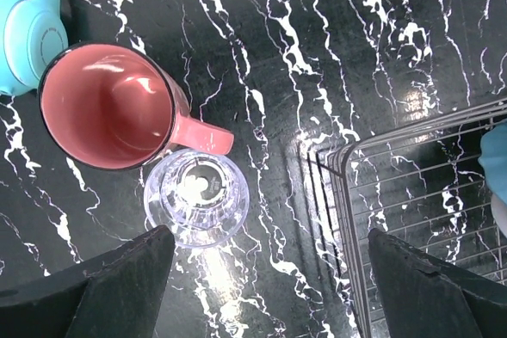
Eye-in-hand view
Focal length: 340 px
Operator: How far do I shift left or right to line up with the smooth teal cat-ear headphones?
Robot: 18.4cm to the left.
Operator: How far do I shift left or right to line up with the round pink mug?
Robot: 15.8cm to the left.
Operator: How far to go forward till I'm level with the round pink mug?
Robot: ~18.7cm.
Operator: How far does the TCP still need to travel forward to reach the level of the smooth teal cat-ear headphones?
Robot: ~16.9cm.
